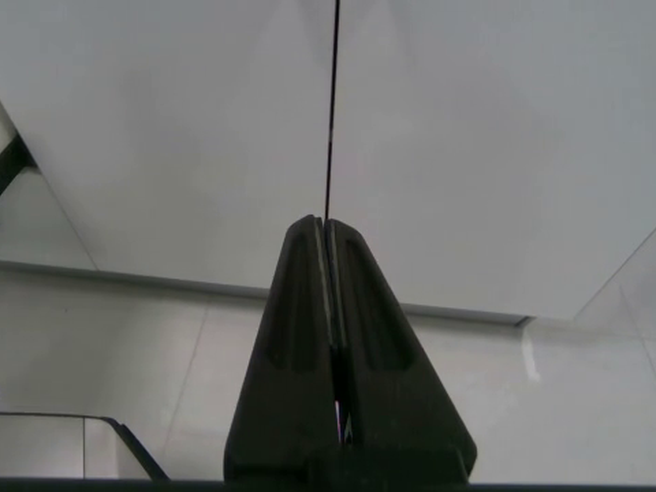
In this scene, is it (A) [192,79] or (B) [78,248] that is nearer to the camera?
(A) [192,79]

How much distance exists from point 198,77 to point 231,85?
0.110 feet

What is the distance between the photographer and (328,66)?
419 millimetres

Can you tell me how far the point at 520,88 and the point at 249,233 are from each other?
1.205 feet

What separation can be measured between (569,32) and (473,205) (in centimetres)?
21.1

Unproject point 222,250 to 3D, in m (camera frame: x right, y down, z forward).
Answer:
(-0.158, 0.007, 0.650)

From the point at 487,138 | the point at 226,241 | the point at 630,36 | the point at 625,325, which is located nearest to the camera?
the point at 630,36

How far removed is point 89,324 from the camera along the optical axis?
2.447ft

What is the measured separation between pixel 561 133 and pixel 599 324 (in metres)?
0.49

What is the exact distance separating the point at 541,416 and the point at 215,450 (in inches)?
19.69

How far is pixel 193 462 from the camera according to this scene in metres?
0.63

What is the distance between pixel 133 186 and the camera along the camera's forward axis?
55.4 cm

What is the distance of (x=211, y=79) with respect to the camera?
0.43m

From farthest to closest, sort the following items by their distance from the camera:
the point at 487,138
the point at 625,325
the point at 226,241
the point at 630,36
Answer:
the point at 625,325
the point at 226,241
the point at 487,138
the point at 630,36

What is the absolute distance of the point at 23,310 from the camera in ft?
2.47

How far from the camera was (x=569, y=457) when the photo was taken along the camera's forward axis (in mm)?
681

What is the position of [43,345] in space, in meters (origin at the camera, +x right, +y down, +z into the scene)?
(-0.488, 0.170, 0.718)

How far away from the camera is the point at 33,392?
671 mm

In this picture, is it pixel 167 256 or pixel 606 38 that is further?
pixel 167 256

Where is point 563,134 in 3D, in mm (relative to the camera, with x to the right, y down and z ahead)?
(236, -112, 467)

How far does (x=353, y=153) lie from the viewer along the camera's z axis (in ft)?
1.64

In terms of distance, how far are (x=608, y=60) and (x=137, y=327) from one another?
2.417 feet

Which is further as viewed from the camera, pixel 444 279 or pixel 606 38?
pixel 444 279
